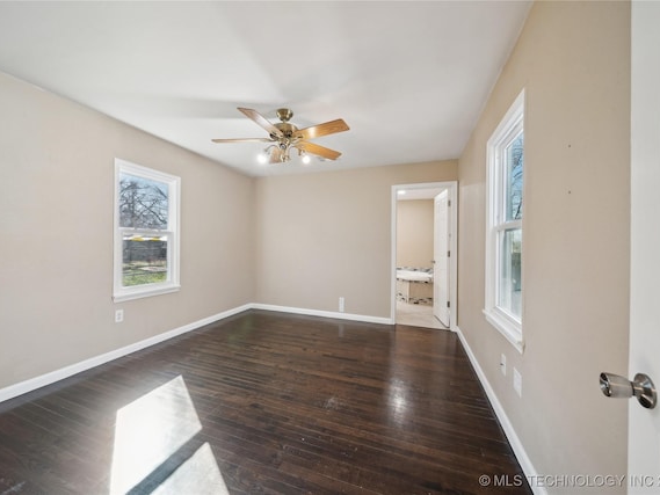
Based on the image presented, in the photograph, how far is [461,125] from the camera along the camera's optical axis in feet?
9.12

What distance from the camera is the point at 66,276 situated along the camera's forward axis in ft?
7.45

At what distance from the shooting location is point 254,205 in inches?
192

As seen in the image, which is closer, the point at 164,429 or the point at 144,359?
the point at 164,429

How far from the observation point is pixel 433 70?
6.26ft

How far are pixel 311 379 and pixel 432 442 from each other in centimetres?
109

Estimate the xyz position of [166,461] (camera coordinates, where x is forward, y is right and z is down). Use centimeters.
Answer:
(146, -94, 123)

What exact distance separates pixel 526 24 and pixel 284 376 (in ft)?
9.97

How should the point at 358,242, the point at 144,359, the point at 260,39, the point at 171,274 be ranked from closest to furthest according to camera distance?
the point at 260,39 < the point at 144,359 < the point at 171,274 < the point at 358,242

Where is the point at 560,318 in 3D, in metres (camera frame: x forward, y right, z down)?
(1.16, 0.99, 0.30)

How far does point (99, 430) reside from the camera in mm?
1676

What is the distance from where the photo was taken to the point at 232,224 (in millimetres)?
4375

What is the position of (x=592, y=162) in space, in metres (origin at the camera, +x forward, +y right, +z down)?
(0.96, 0.92, -0.30)

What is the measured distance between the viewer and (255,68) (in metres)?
1.85

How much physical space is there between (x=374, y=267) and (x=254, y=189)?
8.66 feet

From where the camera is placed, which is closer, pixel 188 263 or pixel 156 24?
pixel 156 24

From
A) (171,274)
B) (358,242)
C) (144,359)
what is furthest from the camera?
(358,242)

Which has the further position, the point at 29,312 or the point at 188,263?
the point at 188,263

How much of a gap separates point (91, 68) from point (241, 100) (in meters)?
1.06

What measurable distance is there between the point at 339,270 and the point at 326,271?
8.9 inches

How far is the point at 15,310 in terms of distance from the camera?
197cm

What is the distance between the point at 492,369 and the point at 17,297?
3.83 metres

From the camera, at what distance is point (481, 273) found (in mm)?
2503
